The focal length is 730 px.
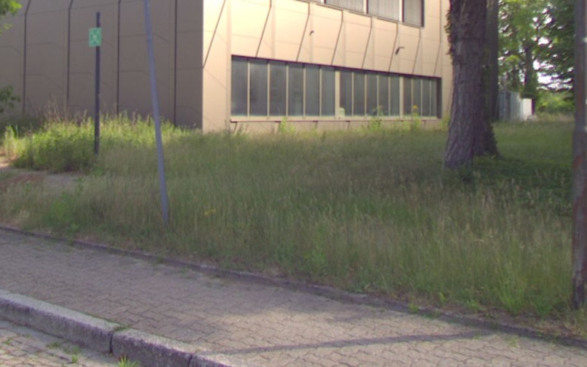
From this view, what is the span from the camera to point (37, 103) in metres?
27.6

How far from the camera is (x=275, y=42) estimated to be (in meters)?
26.9

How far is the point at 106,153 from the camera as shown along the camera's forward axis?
668 inches

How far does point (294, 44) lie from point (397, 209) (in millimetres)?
19806

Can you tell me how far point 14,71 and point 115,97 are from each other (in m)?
6.09

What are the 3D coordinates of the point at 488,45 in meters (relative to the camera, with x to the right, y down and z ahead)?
(3.45, -2.44, 13.67)

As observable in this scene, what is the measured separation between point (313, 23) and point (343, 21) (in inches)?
98.4

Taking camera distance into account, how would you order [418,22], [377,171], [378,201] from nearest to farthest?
[378,201] → [377,171] → [418,22]

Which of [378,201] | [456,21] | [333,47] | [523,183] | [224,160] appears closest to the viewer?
[378,201]

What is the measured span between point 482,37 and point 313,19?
52.2 ft

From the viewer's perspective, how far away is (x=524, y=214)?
939cm

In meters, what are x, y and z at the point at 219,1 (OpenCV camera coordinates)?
(-2.40, -5.83, 23.59)

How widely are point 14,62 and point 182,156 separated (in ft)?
51.0

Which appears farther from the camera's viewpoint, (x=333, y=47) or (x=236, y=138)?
(x=333, y=47)

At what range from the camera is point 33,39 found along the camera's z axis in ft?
90.3

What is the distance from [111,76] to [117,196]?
18.1 metres

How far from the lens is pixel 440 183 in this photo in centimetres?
1150

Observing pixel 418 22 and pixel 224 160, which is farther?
pixel 418 22

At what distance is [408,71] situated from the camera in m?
36.6

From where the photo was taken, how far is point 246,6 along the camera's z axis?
2499 cm

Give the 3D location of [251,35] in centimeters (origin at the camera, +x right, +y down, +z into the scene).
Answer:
(-143, -505, 2543)

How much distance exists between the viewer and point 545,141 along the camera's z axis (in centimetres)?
2651

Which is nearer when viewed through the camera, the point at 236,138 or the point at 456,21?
the point at 456,21
